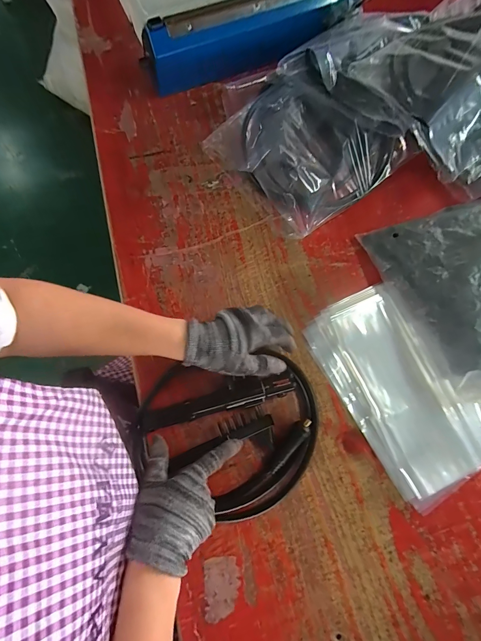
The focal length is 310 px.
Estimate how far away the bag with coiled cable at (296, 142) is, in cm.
50.3
